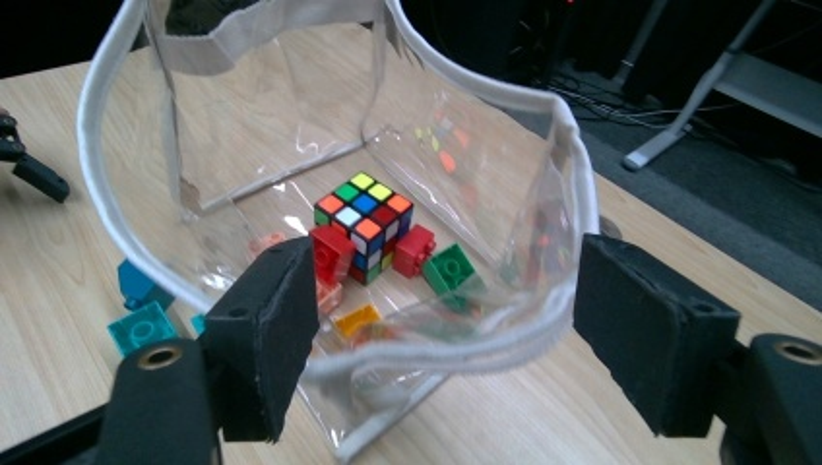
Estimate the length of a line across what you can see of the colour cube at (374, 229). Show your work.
Physical size ≈ 7.1 cm
Opposite edges: (342, 184), (393, 257)
Size in the image = √((393 − 342)² + (257 − 184)²) = 89 px
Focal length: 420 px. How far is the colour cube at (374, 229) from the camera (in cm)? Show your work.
Distance from the camera = focal length × physical size / size in the image = 420 × 7.1 / 89 = 33.5 cm
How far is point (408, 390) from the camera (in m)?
0.289
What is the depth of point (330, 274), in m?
0.306
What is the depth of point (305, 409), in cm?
27.6
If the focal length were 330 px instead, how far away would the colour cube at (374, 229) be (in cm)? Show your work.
Distance from the camera = focal length × physical size / size in the image = 330 × 7.1 / 89 = 26.3 cm
